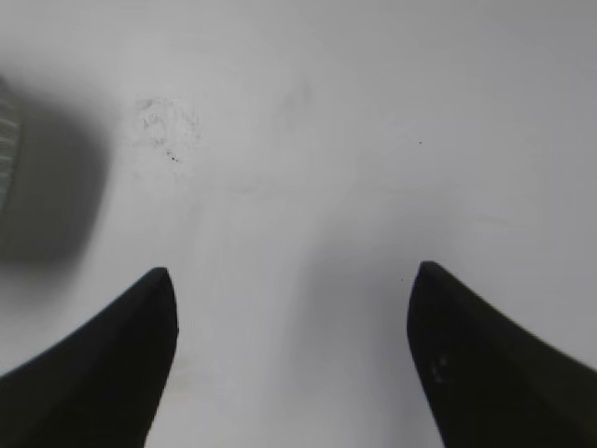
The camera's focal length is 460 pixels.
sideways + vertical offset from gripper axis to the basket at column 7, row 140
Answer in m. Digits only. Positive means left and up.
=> [0.208, -0.023]
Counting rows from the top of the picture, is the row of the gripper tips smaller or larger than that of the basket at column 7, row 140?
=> larger
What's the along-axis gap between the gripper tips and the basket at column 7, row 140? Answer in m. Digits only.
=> 0.236
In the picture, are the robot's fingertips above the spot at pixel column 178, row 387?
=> yes
